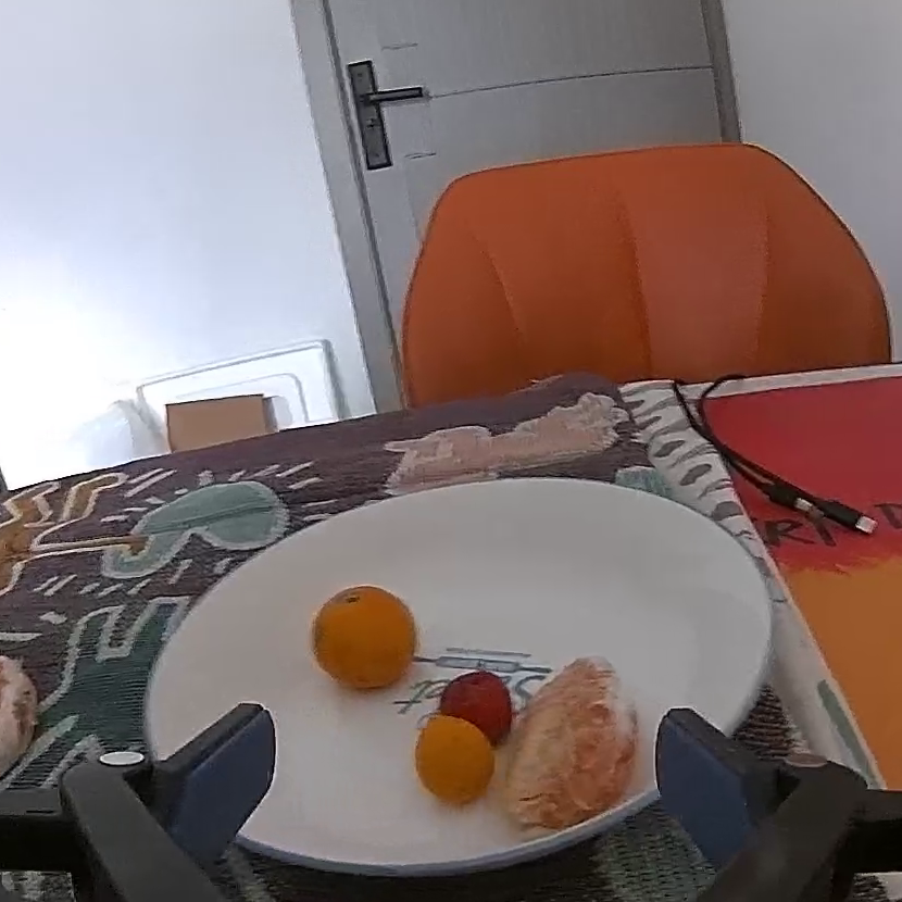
> To bring the small yellow-orange fruit at (455, 759) over to the white plate at (698, 568), does the robot need to move it down or up in the image?
up
> To be at the small yellow-orange fruit at (455, 759), must the patterned cloth at (89, 655) go farther from the camera or closer to it?
closer
> The small red fruit at (477, 699) doesn't move. Which way, right or left, does the patterned cloth at (89, 655) need to travel in the image to reach it?
right
> which way does the patterned cloth at (89, 655) need to move to get to the white plate at (698, 568)? left or right?
right
> If the robot picked up the patterned cloth at (89, 655), would it need to carry it left or right to reach the small yellow-orange fruit at (455, 759)?
right
> Does the small yellow-orange fruit at (455, 759) span less than 46 millimeters in width? Write 1 for yes and 0 for no.
1
